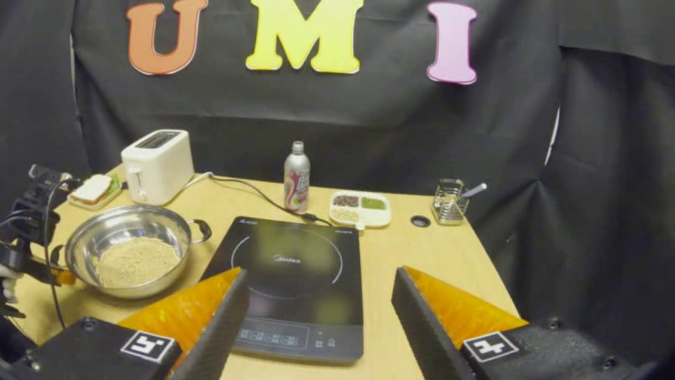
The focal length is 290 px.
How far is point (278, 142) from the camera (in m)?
0.94
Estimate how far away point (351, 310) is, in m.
0.39
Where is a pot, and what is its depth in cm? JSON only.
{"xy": [129, 259], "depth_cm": 46.0}
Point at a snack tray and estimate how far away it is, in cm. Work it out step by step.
Pixel: (359, 209)
Endpoints: (329, 207), (391, 213)
Size in the image = √((391 - 329)² + (213 - 207)²) = 62 px
Real size ≈ 15.8 cm
Depth = focal length · real size / size in the image = 290 · 15.8 / 62 = 73.9 cm
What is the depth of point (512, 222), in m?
0.94
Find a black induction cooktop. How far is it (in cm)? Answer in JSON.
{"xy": [293, 278], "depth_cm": 45.0}
